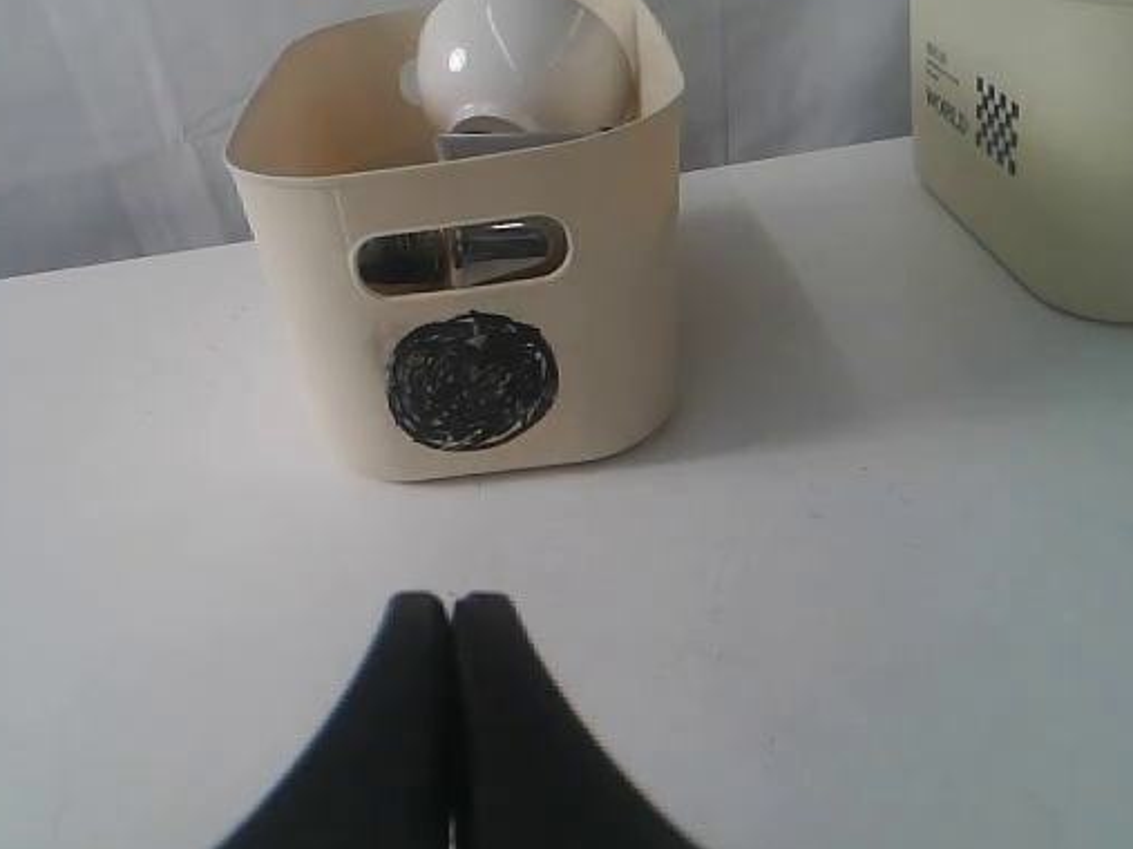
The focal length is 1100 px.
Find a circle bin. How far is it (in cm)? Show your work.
Pixel: (530, 371)
Opposite edges: (266, 270), (674, 208)
Apparent size = √((674 - 266)² + (270 - 208)²) = 413 px
Physical size ≈ 15.4 cm
Depth = focal length × physical size / apparent size = 1100 × 15.4 / 413 = 41.0 cm
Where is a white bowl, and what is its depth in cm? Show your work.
Pixel: (515, 54)
Opposite edges: (416, 58), (626, 58)
Apparent size = 626 - 416 = 210 px
Physical size ≈ 10.3 cm
Depth = focal length × physical size / apparent size = 1100 × 10.3 / 210 = 54.0 cm
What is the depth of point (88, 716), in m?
0.376
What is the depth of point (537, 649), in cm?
36.6
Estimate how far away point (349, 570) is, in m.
0.421
